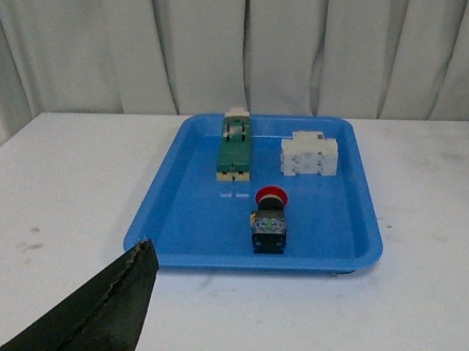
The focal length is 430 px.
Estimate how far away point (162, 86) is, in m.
0.717
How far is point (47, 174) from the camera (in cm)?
59.0
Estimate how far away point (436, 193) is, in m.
0.565
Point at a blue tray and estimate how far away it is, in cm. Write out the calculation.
Pixel: (182, 204)
Edge pixels: (150, 190), (371, 196)
Size in pixels = sqrt((371 - 150)**2 + (196 - 190)**2) = 221 px
True size ~ 25.9 cm
Depth = focal length * true size / size in pixels = 430 * 25.9 / 221 = 50.4 cm
